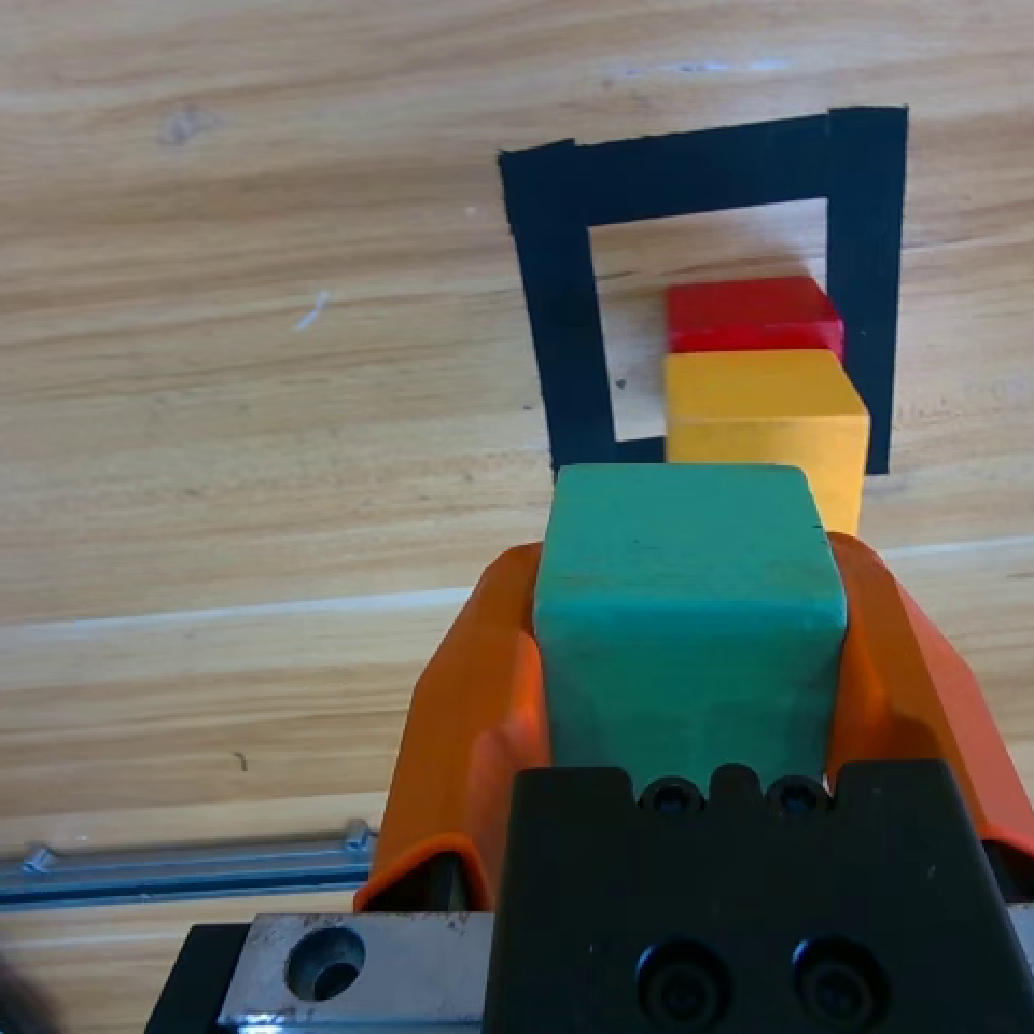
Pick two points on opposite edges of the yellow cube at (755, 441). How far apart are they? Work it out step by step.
True span ≈ 3.9 cm
Edges: (668, 441), (867, 441)
Span in the image = 867 - 668 = 199 px
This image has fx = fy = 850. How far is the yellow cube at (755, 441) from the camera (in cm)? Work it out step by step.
Depth = focal length · true span / span in the image = 850 · 3.9 / 199 = 16.7 cm
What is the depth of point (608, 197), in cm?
21.8
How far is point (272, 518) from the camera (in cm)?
26.7
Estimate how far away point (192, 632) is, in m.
0.290
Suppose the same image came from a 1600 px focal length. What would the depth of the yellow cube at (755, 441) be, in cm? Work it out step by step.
Depth = focal length · true span / span in the image = 1600 · 3.9 / 199 = 31.4 cm
